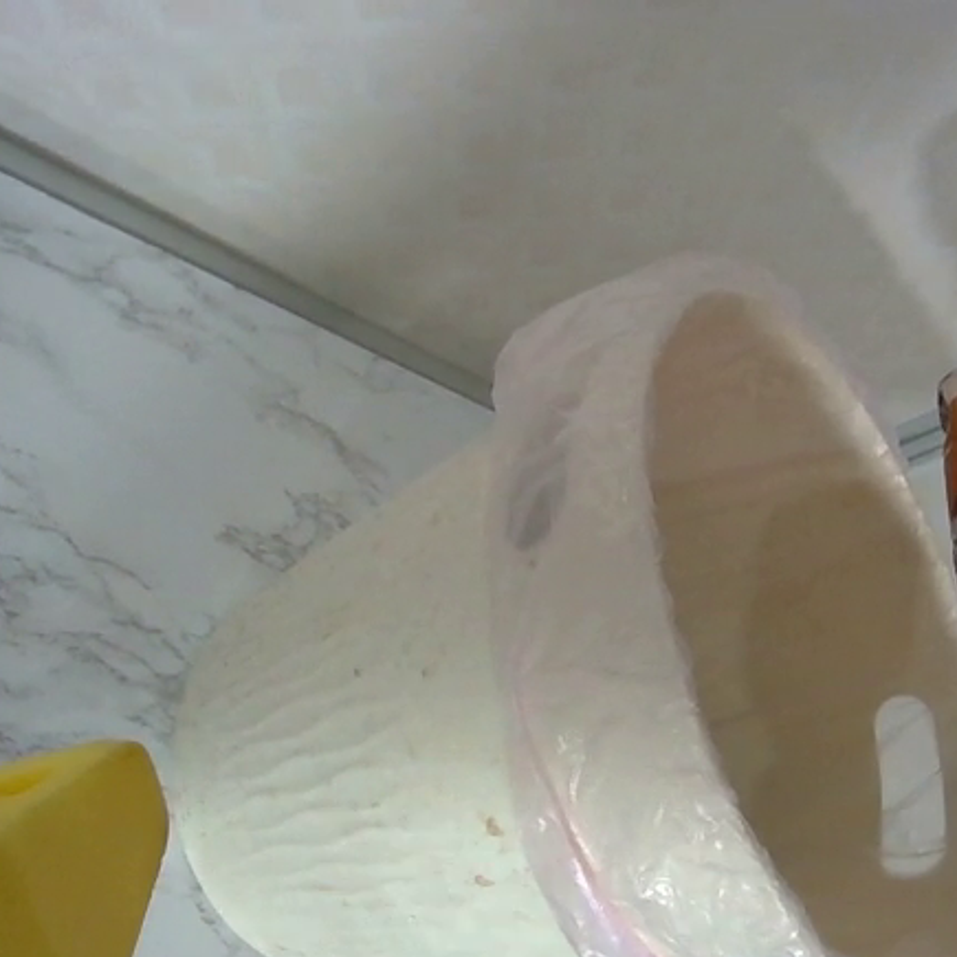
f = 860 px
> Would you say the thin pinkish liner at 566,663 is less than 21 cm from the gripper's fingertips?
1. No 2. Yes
2
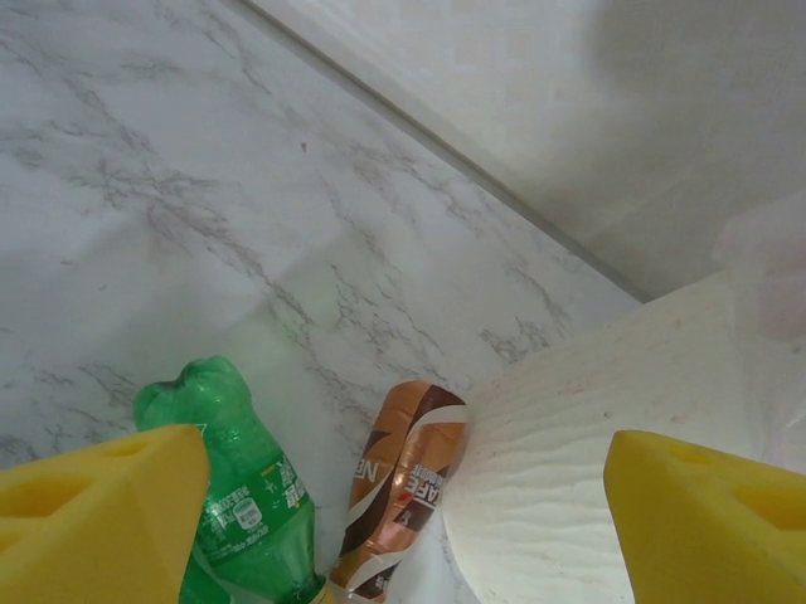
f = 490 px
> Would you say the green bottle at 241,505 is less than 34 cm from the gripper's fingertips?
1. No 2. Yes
2
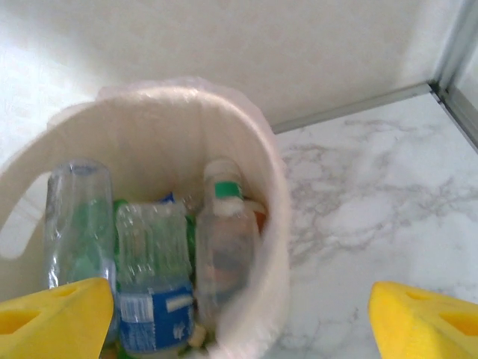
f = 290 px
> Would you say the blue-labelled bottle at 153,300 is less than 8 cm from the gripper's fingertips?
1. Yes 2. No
2
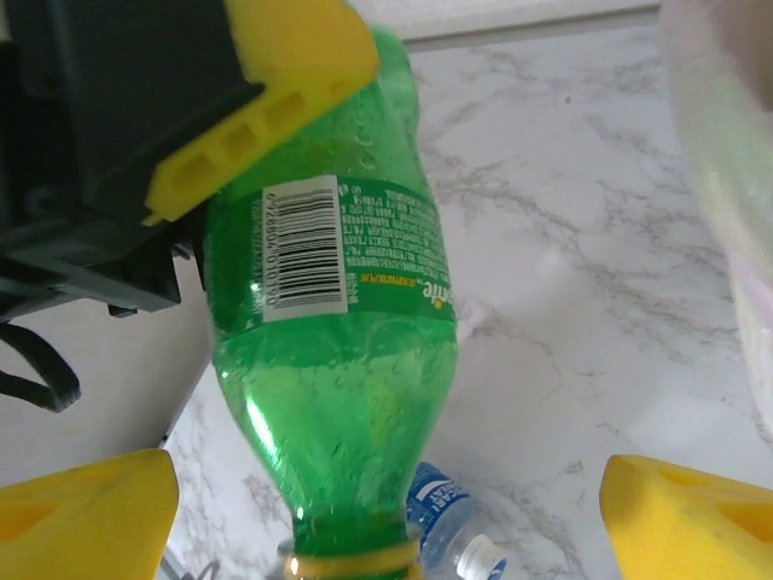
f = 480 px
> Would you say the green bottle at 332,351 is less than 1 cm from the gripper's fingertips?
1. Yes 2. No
2
